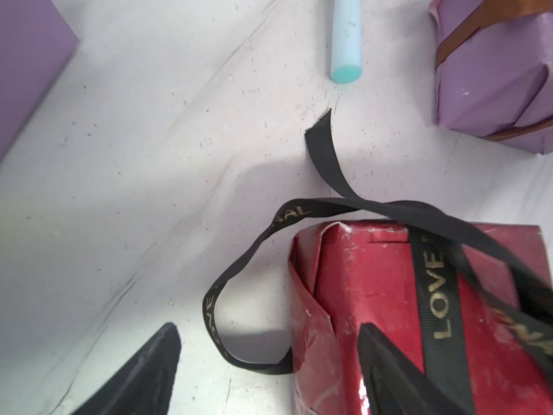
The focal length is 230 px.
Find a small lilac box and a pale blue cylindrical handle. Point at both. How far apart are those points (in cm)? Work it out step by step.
Small lilac box: pixel (521, 72), depth ≈ 16.4 cm
Pale blue cylindrical handle: pixel (347, 43), depth ≈ 19.1 cm
Offset across the image ≈ 12.1 cm
Depth offset = 19.1 - 16.4 = 2.7 cm
Distance = sqrt(offset across the image^2 + depth offset^2) = sqrt(12.1^2 + 2.7^2) = 12.4 cm
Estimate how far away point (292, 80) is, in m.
0.20
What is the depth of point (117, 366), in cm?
14.6
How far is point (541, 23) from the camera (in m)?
0.16
